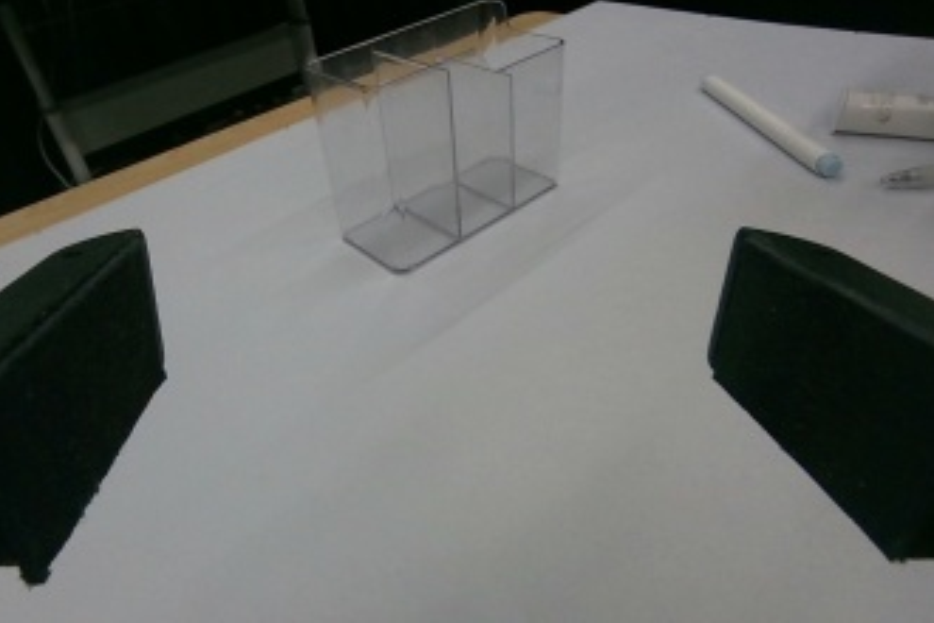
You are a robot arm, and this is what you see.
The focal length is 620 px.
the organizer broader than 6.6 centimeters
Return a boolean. True
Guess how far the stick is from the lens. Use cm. 37.7
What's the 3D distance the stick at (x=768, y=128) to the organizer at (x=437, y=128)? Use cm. 22.9
